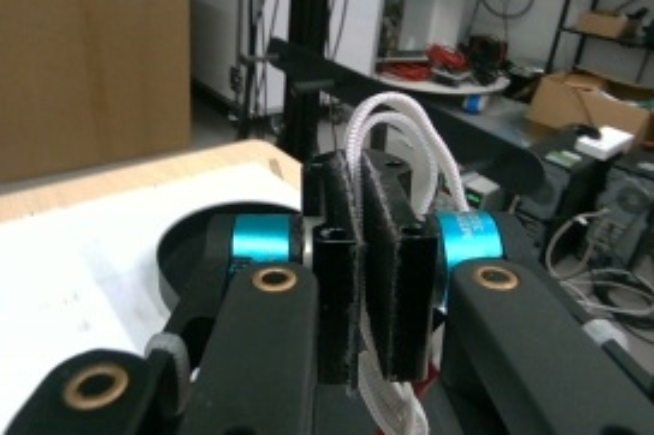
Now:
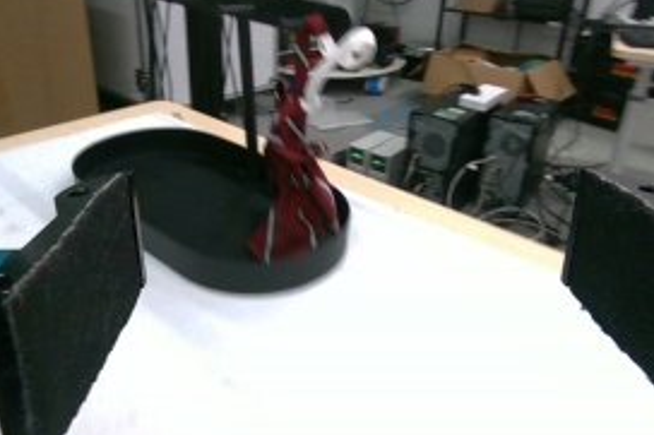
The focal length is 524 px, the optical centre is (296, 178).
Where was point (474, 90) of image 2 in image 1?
[594, 133]
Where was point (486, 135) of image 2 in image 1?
[603, 186]
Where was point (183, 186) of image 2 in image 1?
hidden
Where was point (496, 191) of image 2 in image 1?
[605, 247]
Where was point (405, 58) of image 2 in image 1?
[510, 77]
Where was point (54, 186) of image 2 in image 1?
[135, 266]
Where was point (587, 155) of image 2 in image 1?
out of view
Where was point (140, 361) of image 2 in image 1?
out of view
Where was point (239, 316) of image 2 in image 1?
out of view
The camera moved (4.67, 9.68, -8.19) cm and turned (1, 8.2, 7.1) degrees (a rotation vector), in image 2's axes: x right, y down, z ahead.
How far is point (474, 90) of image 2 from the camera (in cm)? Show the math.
In image 1: (594, 133)
Lens distortion: small
With the camera's turn undone = (594, 133) rotated by (-1, -8.2, -7.1) degrees = (495, 115)
Shift in y = 115 − 90 = 25 px
Pixels from centre = 115 − 178 = -63 px
Depth = (focal length × move down − pixels from centre × move ahead) / shift = (524 × 9.68 − (-63) × (-8.19)) / 25 = (5072.32 − 515.97) / 25 = 4556.35 / 25 = 182.3 cm
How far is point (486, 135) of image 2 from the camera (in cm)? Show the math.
In image 1: (603, 186)
Lens distortion: small
With the camera's turn undone = (603, 186) rotated by (-1, -8.2, -7.1) degrees = (509, 163)
Shift in y = 163 − 135 = 28 px
Pixels from centre = 163 − 178 = -15 px
Depth = (focal length × move down − pixels from centre × move ahead) / shift = (524 × 9.68 − (-15) × (-8.19)) / 28 = (5072.32 − 122.85) / 28 = 4949.47 / 28 = 176.8 cm
